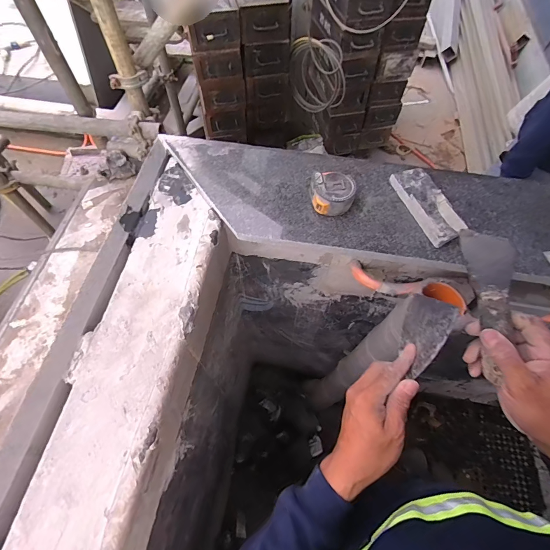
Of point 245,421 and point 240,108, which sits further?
point 240,108

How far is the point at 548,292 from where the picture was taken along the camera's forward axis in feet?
1.935

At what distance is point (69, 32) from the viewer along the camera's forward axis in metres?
1.973

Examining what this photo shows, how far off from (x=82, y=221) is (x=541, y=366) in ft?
3.844

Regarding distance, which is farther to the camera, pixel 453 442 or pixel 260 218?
pixel 453 442

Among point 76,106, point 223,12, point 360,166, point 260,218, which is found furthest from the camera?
point 223,12

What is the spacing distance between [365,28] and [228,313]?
5.253ft

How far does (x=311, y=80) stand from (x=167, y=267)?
2.002 m

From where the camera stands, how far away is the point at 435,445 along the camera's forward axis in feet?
4.560

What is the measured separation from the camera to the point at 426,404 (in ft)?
4.620

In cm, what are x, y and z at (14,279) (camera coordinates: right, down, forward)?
(-145.2, 2.6, 180.4)

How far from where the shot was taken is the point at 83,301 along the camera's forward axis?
0.478 meters

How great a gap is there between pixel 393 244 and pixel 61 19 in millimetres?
2464

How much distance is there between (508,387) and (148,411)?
0.409 metres

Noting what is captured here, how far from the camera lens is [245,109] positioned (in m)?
1.702

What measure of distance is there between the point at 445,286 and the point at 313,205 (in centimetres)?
26.6

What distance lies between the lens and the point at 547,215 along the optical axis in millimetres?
561

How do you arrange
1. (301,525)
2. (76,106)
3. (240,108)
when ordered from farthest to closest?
(240,108) → (76,106) → (301,525)

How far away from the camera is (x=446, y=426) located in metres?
1.385

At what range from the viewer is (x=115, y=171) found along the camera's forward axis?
108.6 cm

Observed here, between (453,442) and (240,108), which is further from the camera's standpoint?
(240,108)

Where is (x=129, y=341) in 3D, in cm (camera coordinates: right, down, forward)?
(-20.8, 9.5, 46.1)

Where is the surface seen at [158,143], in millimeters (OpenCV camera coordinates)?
(-230, -260, 638)
